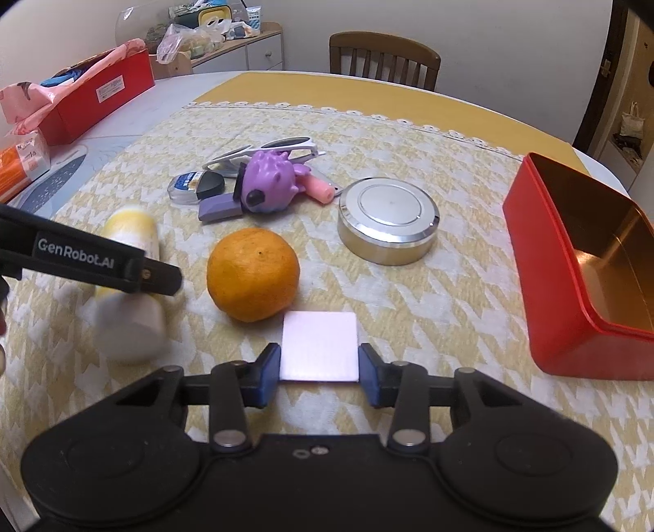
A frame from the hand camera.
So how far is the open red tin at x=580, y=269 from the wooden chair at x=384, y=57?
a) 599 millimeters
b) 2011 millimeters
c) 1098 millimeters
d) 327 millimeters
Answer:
c
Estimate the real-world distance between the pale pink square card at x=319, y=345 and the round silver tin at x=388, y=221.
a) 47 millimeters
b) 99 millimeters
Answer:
b
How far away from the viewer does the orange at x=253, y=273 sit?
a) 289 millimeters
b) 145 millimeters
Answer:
b
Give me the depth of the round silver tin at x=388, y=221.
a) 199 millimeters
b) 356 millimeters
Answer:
a
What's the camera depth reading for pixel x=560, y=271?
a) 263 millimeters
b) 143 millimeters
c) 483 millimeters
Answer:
b
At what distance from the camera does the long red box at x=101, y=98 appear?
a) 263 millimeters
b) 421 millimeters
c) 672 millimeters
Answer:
b
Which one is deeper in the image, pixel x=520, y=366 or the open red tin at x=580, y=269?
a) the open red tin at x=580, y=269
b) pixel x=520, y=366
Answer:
b
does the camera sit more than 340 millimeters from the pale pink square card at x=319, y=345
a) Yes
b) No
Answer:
b
